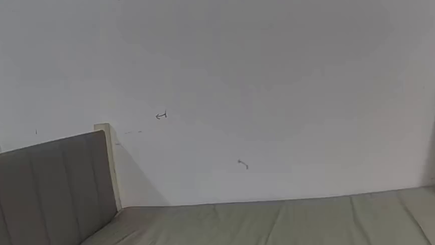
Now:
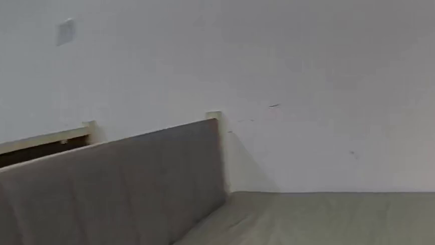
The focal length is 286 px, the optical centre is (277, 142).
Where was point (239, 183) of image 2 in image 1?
[129, 198]
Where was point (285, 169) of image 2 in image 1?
[174, 181]
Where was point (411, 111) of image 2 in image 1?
[300, 116]
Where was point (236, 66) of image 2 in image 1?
[122, 75]
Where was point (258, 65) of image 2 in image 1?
[144, 73]
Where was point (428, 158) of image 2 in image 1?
[321, 163]
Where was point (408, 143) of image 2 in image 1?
[299, 149]
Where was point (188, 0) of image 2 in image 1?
[80, 7]
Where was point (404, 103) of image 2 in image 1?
[293, 108]
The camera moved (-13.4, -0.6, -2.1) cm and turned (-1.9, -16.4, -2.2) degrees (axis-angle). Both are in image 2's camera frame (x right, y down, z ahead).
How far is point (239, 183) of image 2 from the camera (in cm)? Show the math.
Same point in image 1: (129, 198)
Lens distortion: too large to triangulate
Estimated depth ≈ 135.2 cm
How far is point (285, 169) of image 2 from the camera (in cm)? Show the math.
Same point in image 1: (174, 181)
Lens distortion: too large to triangulate
Estimated depth ≈ 128.5 cm
